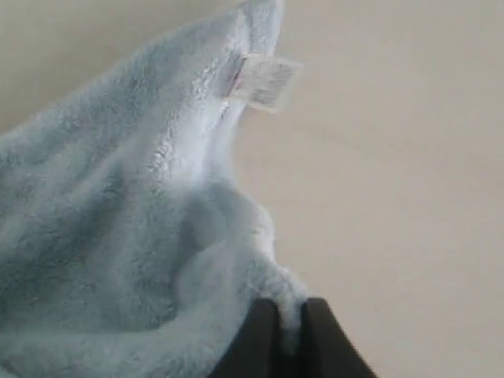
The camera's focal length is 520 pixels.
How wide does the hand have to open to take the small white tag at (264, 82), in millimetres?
34
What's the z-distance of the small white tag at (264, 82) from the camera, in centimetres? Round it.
33
